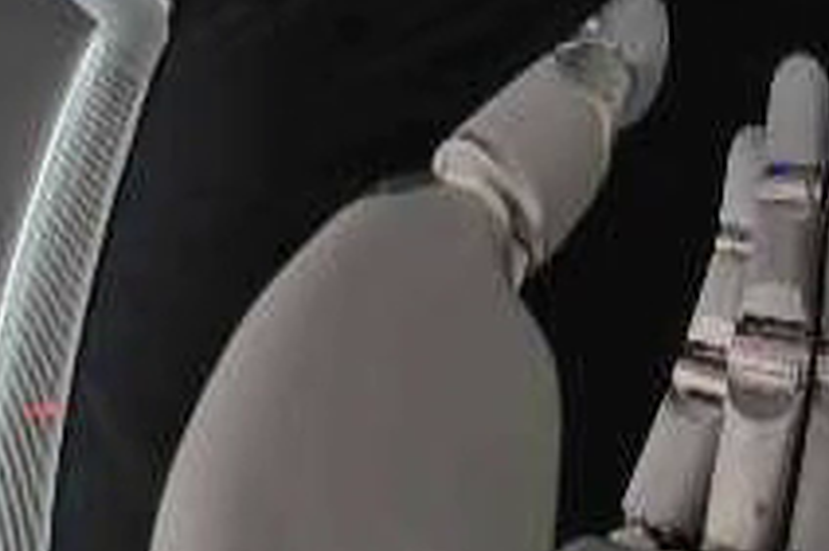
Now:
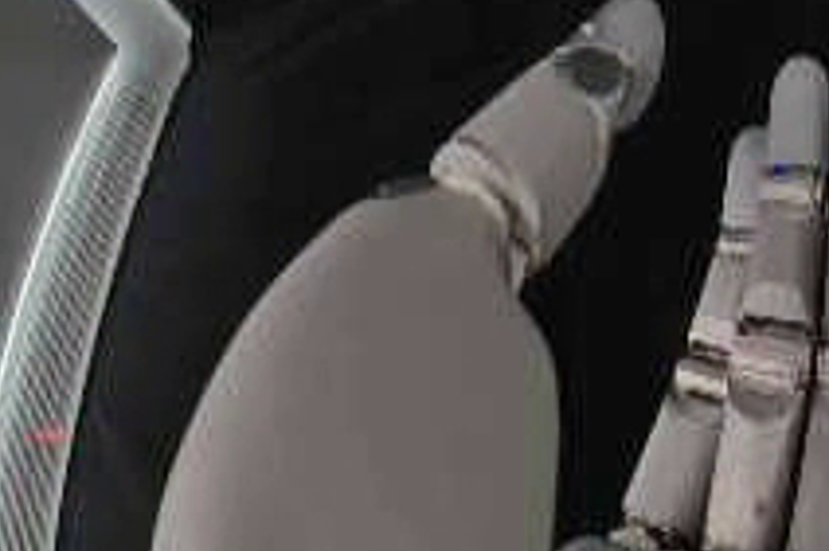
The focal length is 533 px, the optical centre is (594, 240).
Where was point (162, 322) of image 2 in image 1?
[151, 291]
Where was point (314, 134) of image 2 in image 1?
[296, 94]
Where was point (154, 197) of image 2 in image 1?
[139, 169]
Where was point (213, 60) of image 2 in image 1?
[193, 28]
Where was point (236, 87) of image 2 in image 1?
[217, 54]
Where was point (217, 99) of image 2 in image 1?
[198, 67]
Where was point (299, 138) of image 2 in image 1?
[281, 99]
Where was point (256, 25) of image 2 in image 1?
out of view
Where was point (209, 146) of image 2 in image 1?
[192, 114]
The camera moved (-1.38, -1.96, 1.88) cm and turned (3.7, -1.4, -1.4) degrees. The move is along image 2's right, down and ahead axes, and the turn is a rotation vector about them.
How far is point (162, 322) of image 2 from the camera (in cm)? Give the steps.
Same point in image 1: (151, 291)
Lens distortion: too large to triangulate
Estimated depth ≈ 111.9 cm
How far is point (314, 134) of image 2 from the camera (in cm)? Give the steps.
Same point in image 1: (296, 94)
Lens distortion: too large to triangulate
Estimated depth ≈ 107.1 cm
